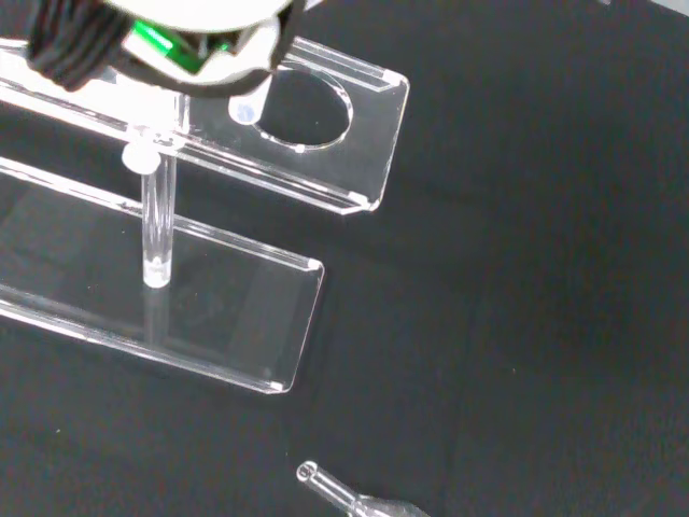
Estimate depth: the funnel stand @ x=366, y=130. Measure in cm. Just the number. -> 27.0
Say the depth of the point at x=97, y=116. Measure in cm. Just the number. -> 24.5
